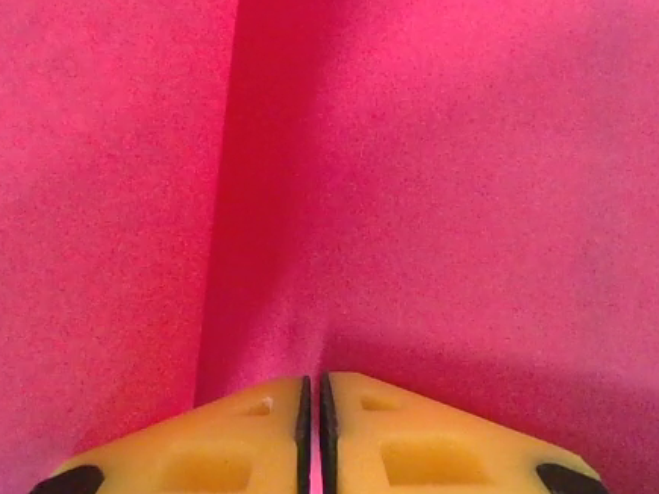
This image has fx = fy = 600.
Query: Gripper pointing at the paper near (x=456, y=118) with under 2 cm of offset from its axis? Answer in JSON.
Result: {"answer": false}
